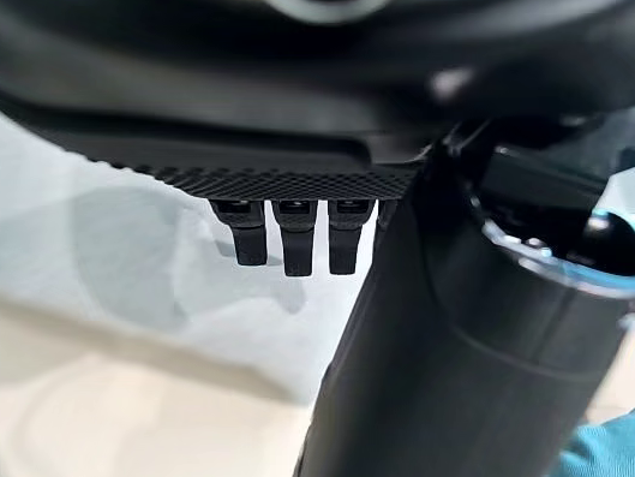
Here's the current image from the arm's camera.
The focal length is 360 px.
Along the viewing direction, how far away is the spot at pixel (x=457, y=105)?
=> 55 mm.
Estimate the camera's range to the spot at pixel (x=3, y=208).
=> 200 mm.
So how much further back is the spot at pixel (x=153, y=204) than the spot at pixel (x=558, y=90), then?
=> 163 mm.
depth check: the spot at pixel (x=175, y=272) vs the spot at pixel (x=409, y=359), which is farther
=> The spot at pixel (x=175, y=272).
Could you work out the distance between the spot at pixel (x=409, y=359) and the spot at pixel (x=3, y=208)?
=> 232 mm.
What's the camera's distance to the spot at pixel (x=49, y=393)?
=> 231 mm.
